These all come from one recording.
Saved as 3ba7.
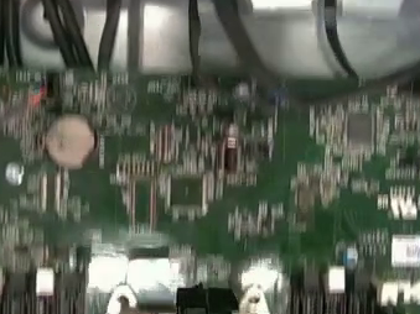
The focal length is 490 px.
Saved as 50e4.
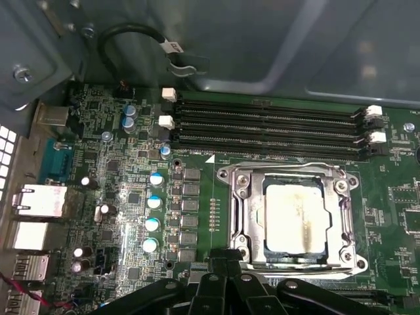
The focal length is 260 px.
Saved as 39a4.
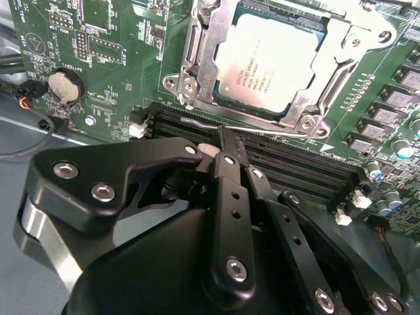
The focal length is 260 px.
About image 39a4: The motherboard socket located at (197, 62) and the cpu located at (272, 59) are 1.5in apart.
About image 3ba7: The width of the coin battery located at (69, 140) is 0.8in.
